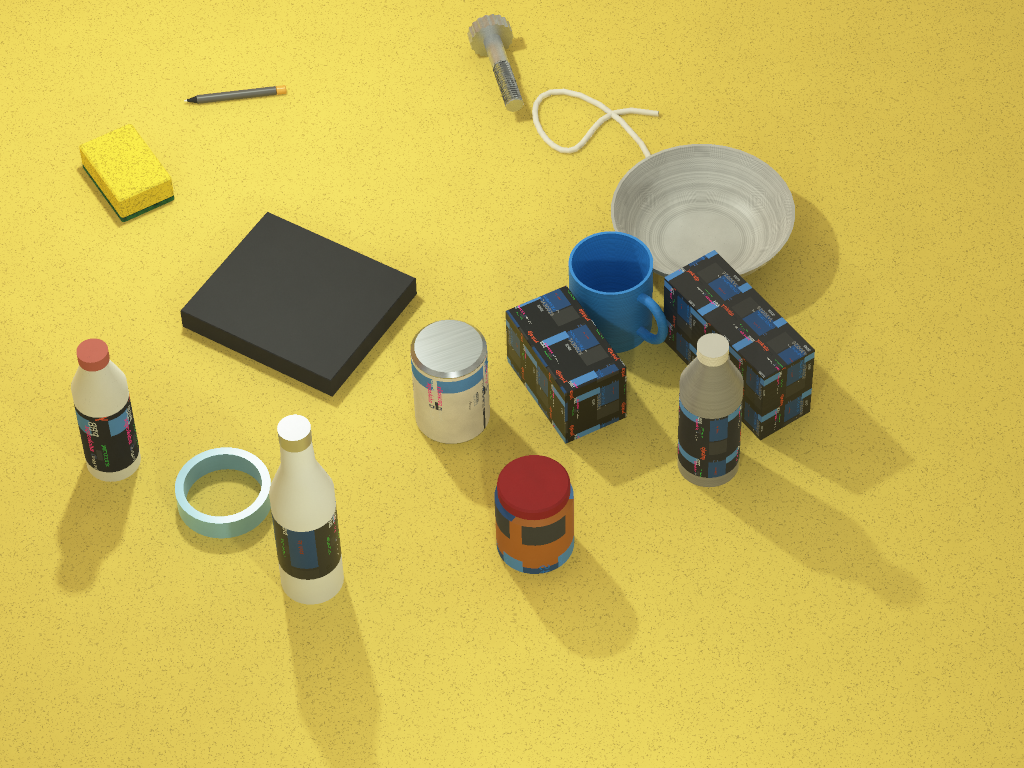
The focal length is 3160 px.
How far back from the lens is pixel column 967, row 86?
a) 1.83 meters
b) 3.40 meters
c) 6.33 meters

b)

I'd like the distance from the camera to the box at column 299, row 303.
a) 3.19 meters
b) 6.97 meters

a)

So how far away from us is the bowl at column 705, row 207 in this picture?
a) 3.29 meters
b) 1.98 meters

a)

